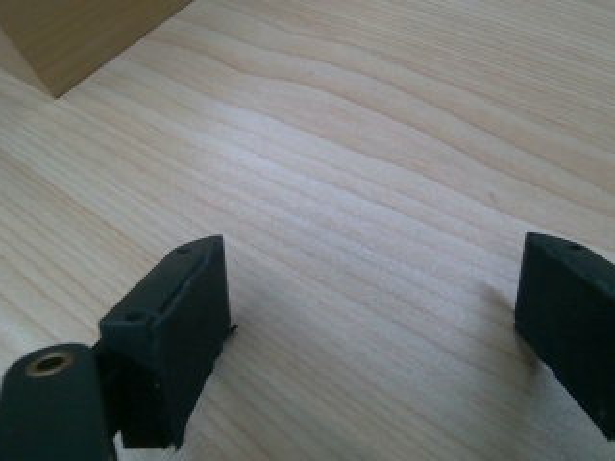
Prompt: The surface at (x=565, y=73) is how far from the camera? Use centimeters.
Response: 14.1 cm

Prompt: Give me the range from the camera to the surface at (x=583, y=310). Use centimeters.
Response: 6.6 cm

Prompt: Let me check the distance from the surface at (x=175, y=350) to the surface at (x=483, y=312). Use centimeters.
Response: 7.4 cm

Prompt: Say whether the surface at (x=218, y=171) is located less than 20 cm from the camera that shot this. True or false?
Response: true

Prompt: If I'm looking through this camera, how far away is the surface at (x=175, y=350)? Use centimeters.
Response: 6.5 cm

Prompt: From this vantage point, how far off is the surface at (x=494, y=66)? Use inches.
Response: 5.7 in

